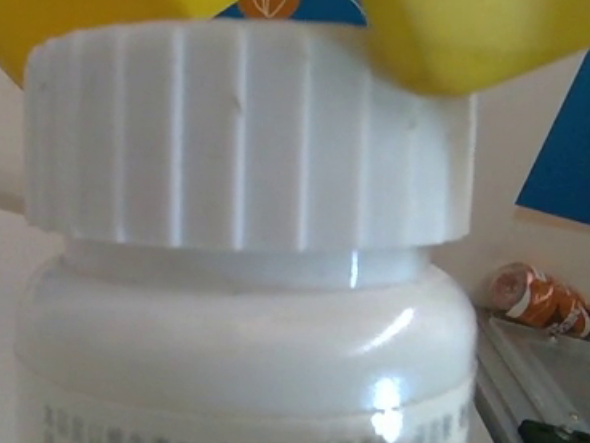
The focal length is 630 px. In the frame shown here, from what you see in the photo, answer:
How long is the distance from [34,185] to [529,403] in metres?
0.583

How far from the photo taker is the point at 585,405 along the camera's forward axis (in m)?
0.602

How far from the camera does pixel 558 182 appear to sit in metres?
0.688

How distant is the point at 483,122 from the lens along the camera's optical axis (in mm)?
656

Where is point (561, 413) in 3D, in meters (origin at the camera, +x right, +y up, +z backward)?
(0.230, -0.167, -0.573)

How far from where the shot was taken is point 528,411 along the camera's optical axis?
0.561 meters

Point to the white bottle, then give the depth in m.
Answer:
(244, 374), 0.052 m

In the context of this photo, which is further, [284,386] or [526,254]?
[526,254]

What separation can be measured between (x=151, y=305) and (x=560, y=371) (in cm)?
66.9

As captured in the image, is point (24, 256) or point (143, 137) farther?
point (24, 256)

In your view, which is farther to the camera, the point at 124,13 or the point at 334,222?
the point at 124,13

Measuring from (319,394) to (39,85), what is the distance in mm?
40

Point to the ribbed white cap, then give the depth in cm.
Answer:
(244, 135), 5.3 cm

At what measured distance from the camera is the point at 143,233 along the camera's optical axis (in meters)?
0.055

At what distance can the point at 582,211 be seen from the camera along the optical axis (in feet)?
2.310

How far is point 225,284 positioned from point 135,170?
0.042 ft

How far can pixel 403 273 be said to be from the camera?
0.062 metres

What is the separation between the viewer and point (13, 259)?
512mm

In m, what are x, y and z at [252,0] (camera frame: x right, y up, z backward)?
(-0.041, 0.207, -0.594)
